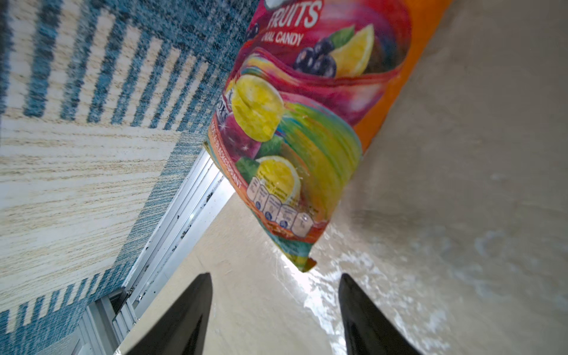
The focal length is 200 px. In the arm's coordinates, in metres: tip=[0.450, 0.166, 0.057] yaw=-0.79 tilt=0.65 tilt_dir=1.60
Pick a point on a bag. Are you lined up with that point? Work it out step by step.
Bag: pixel (328, 56)
Spot straight below the gripper: (301, 251)
Offset right in the image: about 0.025 m
Offset up in the image: about 0.096 m
Image right, in the arm's axes = (cos(yaw), sin(yaw)) = (cos(-0.79), sin(-0.79)) = (0.704, -0.710)
Image up, in the arm's axes = (-sin(yaw), cos(yaw)) = (0.710, 0.704)
Move = offset right * image right + offset up * image up = 0.025 * (0.704, -0.710) + 0.096 * (0.710, 0.704) = (0.086, 0.050) m
Goal = tip + move = (0.450, 0.166) + (0.086, 0.050) = (0.536, 0.216) m
Length of the move = sqrt(0.086^2 + 0.050^2) = 0.099 m
Lined up (within 0.02 m)? 0.099 >= 0.02, so no
